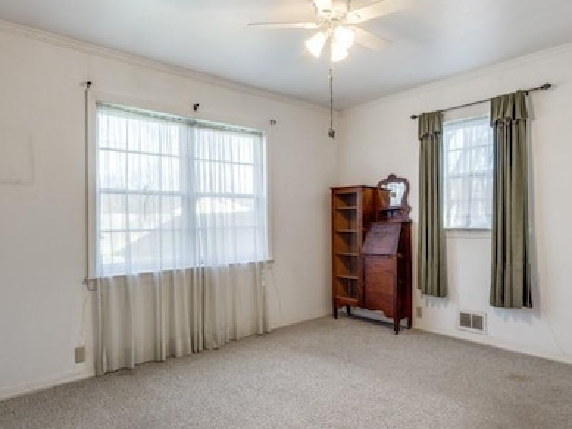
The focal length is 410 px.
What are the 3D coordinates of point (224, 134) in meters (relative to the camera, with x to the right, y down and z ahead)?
(-0.63, -0.82, 4.18)

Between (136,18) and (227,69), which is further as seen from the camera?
(227,69)

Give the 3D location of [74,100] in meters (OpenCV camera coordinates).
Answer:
(-1.68, -0.90, 3.23)

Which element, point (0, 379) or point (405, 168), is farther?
point (405, 168)

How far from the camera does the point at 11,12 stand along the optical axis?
2769 millimetres

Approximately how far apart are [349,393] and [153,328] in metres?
1.78

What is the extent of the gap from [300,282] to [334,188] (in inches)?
47.6

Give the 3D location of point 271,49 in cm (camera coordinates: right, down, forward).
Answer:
(-12, -137, 339)

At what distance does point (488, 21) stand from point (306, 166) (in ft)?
8.06

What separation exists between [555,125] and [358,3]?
210 centimetres

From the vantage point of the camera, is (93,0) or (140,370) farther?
(140,370)

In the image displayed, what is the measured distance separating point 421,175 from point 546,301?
1.64 meters

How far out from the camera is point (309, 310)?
4.94 m

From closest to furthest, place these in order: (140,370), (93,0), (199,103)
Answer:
(93,0)
(140,370)
(199,103)

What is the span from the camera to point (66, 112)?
3.19 meters

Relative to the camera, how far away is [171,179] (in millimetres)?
3743

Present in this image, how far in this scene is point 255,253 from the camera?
14.5 feet

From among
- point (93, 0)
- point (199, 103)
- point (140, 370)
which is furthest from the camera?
point (199, 103)

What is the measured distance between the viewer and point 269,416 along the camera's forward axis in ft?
8.49

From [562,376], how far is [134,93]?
4173 mm

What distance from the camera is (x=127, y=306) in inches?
136

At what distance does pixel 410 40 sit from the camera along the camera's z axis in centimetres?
328

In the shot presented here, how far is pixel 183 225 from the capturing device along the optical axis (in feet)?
12.6
